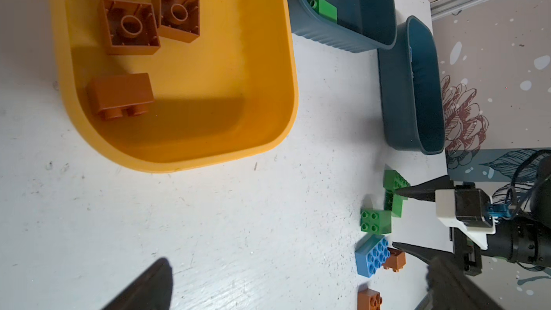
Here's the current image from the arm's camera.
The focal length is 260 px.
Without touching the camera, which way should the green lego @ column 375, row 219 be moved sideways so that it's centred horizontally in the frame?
left
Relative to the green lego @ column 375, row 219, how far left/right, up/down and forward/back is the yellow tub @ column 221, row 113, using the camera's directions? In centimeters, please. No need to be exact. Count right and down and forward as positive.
-19, -14, -14
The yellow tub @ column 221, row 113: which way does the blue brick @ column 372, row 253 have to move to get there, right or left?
left
